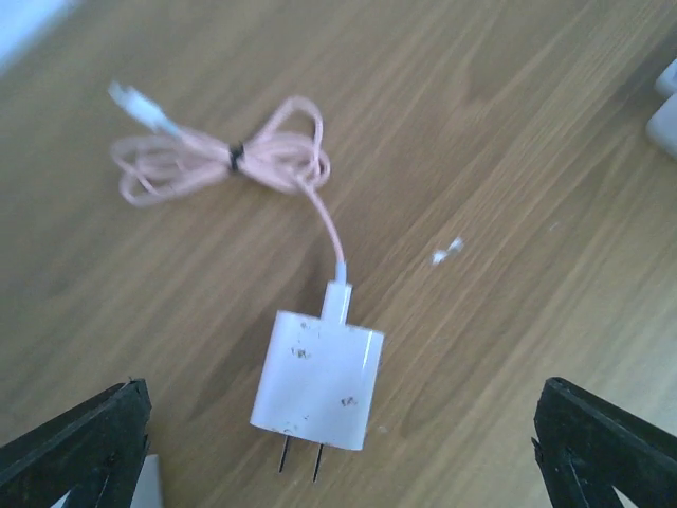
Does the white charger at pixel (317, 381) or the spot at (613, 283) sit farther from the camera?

the spot at (613, 283)

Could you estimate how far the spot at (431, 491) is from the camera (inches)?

6.2 inches

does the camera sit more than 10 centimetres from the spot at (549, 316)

yes

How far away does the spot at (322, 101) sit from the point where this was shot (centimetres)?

21.1 centimetres

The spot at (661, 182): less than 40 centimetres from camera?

yes

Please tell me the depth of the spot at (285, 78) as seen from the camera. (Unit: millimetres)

216 millimetres

